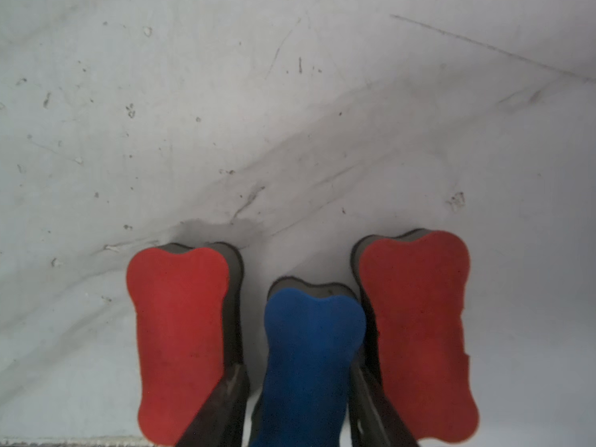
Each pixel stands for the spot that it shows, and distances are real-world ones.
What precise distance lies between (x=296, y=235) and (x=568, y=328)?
11.7 cm

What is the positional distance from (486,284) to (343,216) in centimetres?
6.4

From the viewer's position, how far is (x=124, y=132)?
11.0 cm

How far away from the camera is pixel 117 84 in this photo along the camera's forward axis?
109 mm

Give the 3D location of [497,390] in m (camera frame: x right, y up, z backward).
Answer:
(0.084, -0.066, -0.112)

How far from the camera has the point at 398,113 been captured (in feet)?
0.347

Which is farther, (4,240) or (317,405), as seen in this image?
(4,240)

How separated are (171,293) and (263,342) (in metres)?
0.044

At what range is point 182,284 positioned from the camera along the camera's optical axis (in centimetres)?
9.2

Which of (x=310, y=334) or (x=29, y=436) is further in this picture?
(x=29, y=436)

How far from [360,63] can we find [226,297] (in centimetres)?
9.7

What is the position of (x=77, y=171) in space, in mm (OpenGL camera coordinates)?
(-92, 20, -112)

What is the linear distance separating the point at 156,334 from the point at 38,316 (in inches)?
2.72

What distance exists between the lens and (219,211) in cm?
11.1

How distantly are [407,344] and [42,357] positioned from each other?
0.154m

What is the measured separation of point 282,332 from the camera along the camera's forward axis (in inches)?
3.40

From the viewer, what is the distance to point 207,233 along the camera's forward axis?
0.112 m

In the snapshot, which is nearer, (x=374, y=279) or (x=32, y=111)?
(x=374, y=279)

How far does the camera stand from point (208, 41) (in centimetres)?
10.7

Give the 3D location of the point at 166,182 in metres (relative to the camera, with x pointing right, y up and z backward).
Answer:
(-0.054, 0.016, -0.111)

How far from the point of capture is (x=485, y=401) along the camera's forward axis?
112 millimetres
